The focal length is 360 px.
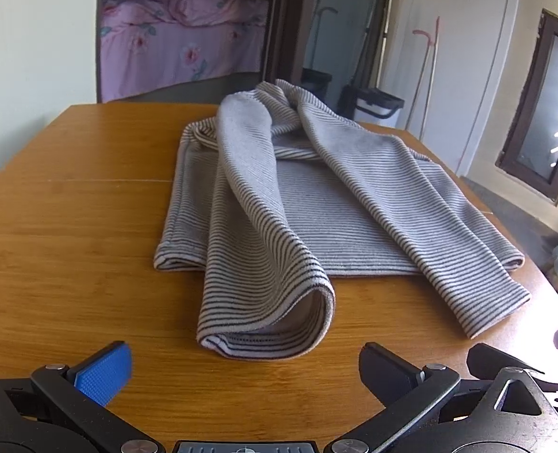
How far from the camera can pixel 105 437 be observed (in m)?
0.06

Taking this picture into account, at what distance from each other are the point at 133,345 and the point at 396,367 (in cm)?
12.6

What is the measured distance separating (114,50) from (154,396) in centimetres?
136.7

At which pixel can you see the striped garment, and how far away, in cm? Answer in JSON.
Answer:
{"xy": [320, 211], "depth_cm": 30.7}

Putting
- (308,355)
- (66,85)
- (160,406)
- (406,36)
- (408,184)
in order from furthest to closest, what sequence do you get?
(406,36), (66,85), (408,184), (308,355), (160,406)

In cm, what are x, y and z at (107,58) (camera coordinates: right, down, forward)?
(-62.6, -65.2, 112.5)

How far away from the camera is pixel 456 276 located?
25.8cm

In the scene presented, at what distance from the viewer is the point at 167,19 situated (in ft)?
4.19

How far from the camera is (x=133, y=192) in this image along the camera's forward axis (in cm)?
27.3

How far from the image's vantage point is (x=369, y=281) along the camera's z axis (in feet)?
0.83

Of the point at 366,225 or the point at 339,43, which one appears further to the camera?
the point at 339,43

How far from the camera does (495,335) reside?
232mm

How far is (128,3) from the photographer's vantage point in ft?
3.56

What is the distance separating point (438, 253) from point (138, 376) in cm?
24.4

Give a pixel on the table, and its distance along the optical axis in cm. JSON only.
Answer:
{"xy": [28, 249], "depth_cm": 19.7}

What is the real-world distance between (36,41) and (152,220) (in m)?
0.42

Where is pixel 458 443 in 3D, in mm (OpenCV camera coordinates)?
(38, 42, 55)

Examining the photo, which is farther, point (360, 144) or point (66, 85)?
point (66, 85)

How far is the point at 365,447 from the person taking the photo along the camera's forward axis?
0.193ft
